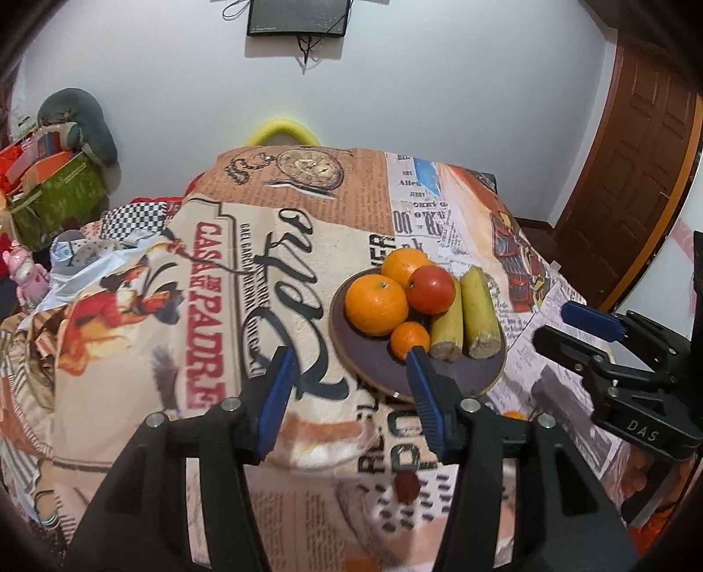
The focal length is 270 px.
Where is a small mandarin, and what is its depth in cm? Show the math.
Location: (408, 339)
Endpoints: (389, 347), (427, 331)
Size in pixels = √((427 - 389)² + (347 - 331)²) = 41 px
True size ≈ 3.7 cm
Distance = focal length × true size / size in pixels = 270 × 3.7 / 41 = 24.4 cm
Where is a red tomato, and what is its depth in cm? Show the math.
Location: (431, 289)
Endpoints: (421, 313), (440, 267)
Size in pixels = √((440 - 421)² + (313 - 267)²) = 50 px
True size ≈ 4.6 cm
Distance = focal length × true size / size in pixels = 270 × 4.6 / 50 = 24.8 cm
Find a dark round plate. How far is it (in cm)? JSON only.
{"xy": [378, 365], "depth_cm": 23.1}
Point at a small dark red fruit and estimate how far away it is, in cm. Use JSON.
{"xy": [406, 484], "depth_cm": 15.8}
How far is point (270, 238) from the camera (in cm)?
33.2
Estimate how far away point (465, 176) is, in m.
0.540
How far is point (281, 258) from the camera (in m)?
0.307
